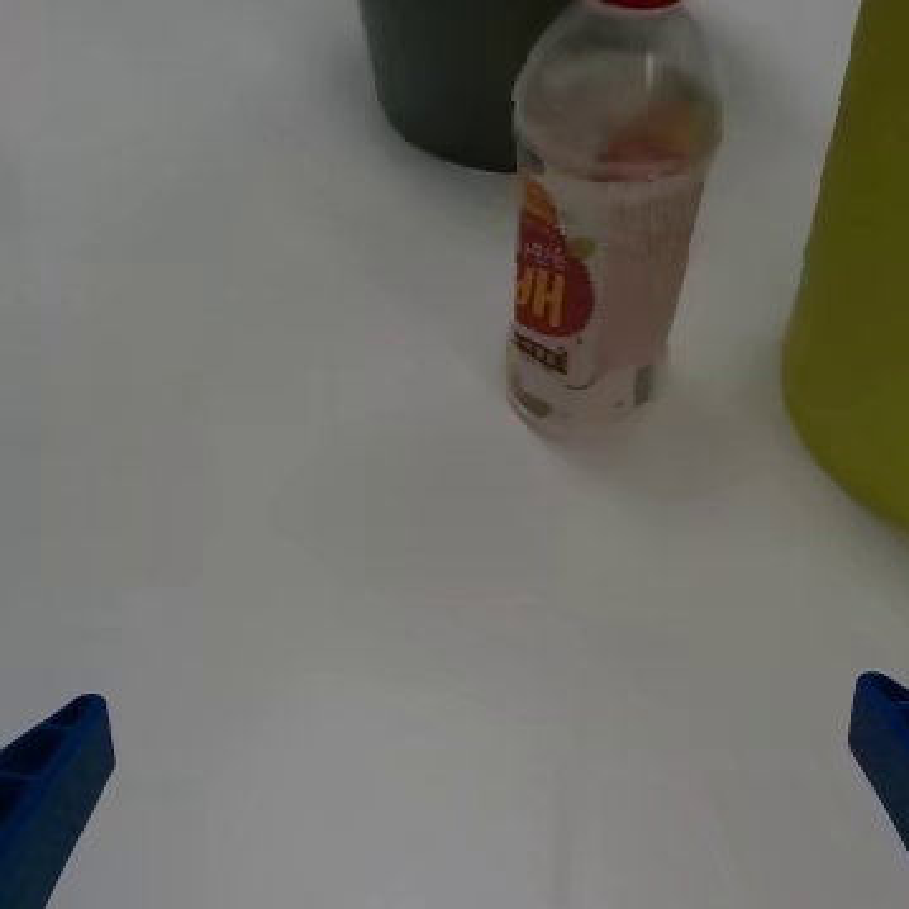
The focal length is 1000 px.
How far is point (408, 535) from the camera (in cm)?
38.4
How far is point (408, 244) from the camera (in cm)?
48.2
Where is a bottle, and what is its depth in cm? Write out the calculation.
Position in the image: (601, 226)
Opposite edges: (518, 154), (708, 159)
Size in pixels = √((708 − 518)² + (159 − 154)²) = 190 px
Real size ≈ 5.9 cm
Distance = focal length × real size ÷ size in pixels = 1000 × 5.9 ÷ 190 = 31.1 cm
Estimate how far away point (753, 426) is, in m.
0.420
